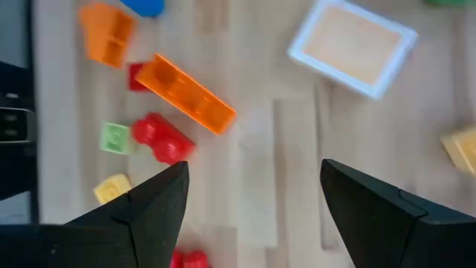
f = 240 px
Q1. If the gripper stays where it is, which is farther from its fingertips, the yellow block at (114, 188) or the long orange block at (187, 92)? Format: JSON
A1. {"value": "yellow block"}

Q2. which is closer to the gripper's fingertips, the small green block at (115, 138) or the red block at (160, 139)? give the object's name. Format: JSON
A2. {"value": "red block"}

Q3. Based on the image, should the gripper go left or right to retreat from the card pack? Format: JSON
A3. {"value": "left"}

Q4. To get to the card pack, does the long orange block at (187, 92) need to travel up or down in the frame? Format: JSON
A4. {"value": "up"}

